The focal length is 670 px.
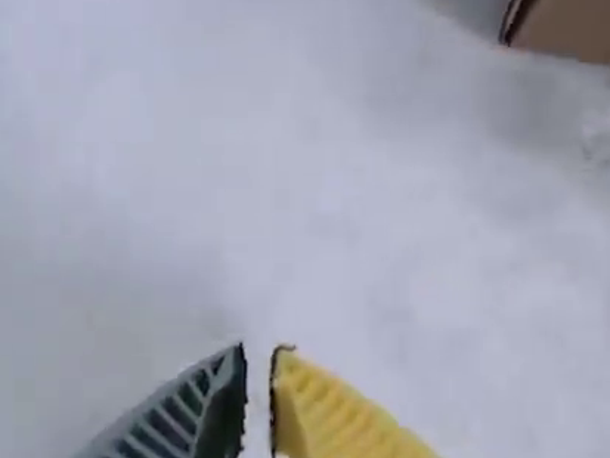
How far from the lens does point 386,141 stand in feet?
0.550

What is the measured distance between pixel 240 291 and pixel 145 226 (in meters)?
0.028

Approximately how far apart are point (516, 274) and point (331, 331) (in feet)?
0.153

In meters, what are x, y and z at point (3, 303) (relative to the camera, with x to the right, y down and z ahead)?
(-0.073, 0.018, 0.160)

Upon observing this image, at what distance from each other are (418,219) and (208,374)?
0.233ft

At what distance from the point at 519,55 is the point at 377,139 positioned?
0.138ft

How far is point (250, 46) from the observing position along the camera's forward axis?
17.2 cm

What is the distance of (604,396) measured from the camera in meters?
0.156

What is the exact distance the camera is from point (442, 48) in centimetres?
17.2

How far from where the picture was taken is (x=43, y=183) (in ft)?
0.542

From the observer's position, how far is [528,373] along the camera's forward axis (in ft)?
0.516

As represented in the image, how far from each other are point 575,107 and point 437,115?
0.112 feet

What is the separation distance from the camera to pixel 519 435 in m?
0.155

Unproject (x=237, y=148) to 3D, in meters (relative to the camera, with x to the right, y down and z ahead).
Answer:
(-0.017, -0.020, 0.167)

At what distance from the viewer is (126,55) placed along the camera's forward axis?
0.172 metres

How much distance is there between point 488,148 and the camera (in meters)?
0.167

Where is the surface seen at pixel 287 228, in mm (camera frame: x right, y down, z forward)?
(-4, 0, 164)

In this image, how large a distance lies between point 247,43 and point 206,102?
19 millimetres
